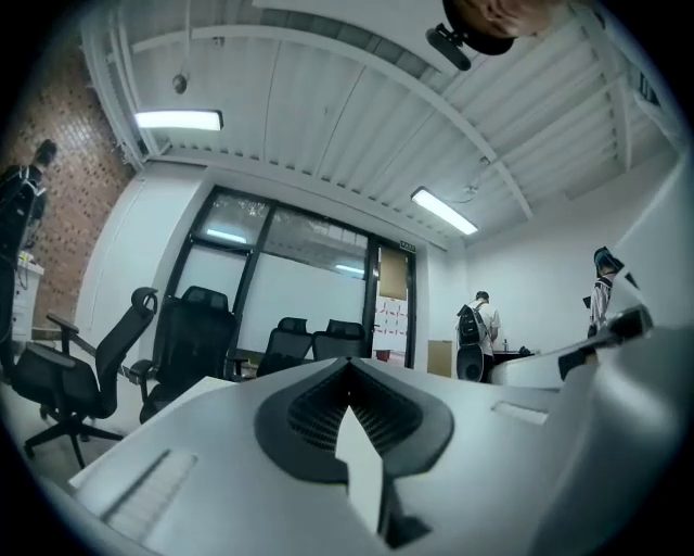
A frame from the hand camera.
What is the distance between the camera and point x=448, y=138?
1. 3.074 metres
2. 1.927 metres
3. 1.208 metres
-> 3
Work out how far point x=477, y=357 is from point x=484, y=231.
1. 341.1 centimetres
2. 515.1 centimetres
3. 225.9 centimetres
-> 3
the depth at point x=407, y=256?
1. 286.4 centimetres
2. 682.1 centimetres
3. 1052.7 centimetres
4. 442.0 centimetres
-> 1
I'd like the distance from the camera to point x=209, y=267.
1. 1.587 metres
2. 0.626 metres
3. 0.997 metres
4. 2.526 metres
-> 1
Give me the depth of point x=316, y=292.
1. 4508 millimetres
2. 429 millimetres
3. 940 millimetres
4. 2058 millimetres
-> 4
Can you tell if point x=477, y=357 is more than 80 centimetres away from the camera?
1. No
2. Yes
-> 2
